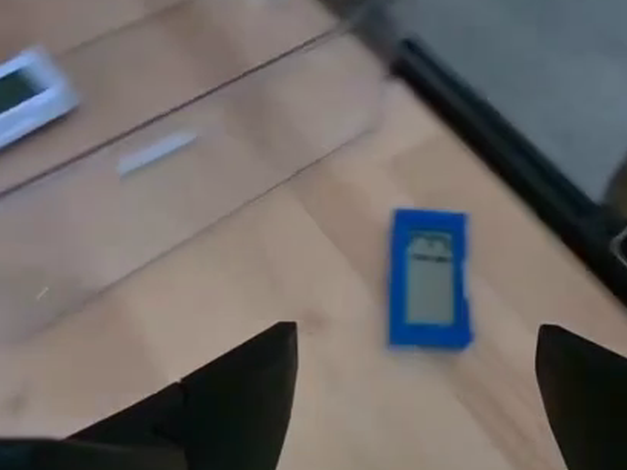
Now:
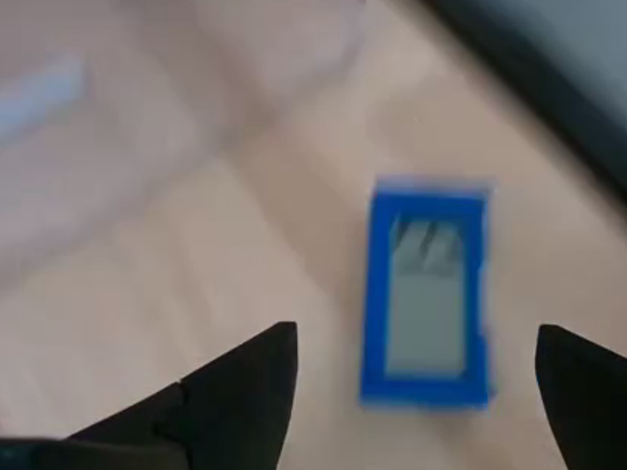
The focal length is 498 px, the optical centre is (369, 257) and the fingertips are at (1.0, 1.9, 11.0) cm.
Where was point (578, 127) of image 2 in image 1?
[529, 176]
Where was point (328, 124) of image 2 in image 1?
[361, 170]
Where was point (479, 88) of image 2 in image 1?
[459, 148]
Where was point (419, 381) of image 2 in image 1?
[426, 329]
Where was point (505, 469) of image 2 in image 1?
[481, 384]
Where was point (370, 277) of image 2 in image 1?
[393, 266]
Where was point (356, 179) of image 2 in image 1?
[381, 205]
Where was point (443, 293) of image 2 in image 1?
[440, 276]
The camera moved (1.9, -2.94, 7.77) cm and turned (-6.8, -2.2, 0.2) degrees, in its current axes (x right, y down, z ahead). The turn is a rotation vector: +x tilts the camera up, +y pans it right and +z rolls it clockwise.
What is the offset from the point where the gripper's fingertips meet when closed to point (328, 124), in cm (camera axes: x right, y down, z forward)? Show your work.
Same point in image 1: (361, 170)
Lens distortion: small
Without the rotation = (361, 170) rotated by (6.8, 2.2, -0.2) degrees = (380, 107)
Shift in x = 380 - 328 = 52 px
Pixels from centre = 380 - 369 = 11 px
Depth = (focal length · move right - pixels from centre · move ahead) / shift = (498 · 1.9 - 11 · 7.77) / 52 = (946.2 - 85.47) / 52 = 860.73 / 52 = 16.6 cm
Right of the camera = (x - centre x) · depth / focal length = (328 - 369) · 16.6 / 498 = -1.4 cm
Down from the camera = (y - centre y) · depth / focal length = (124 - 257) · 16.6 / 498 = -4.4 cm
From the fingertips = (right, down, depth) - fingertips = (-1.4, -4.4, 16.6) - (1.0, 1.9, 11.0) = (-2.4, -6.3, 5.6) cm
Is that point where the fingertips would close? no
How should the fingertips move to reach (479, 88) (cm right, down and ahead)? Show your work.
Same point in image 1: (459, 148)
Lens distortion: small
Without the rotation = (459, 148) rotated by (6.8, 2.2, -0.2) degrees = (482, 83)
Shift in y = 83 - 88 = -5 px, too small to triangulate
Estimated depth ≈ 17.9 cm
Right of the camera = (x - centre x) · depth / focal length = (479 - 369) · 17.9 / 498 = 4.0 cm
Down from the camera = (y - centre y) · depth / focal length = (88 - 257) · 17.9 / 498 = -6.1 cm
From the fingertips = (right, down, depth) - fingertips = (4.0, -6.1, 17.9) - (1.0, 1.9, 11.0) = (3.0, -8.0, 6.9) cm
Is that point where the fingertips would close? no
